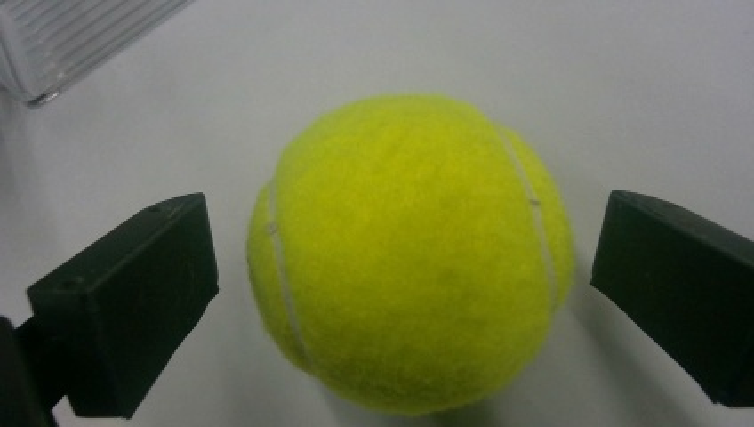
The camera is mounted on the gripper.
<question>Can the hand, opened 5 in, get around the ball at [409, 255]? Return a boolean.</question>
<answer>true</answer>
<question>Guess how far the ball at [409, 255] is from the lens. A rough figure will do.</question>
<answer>The camera is 5 cm from the ball at [409, 255].</answer>
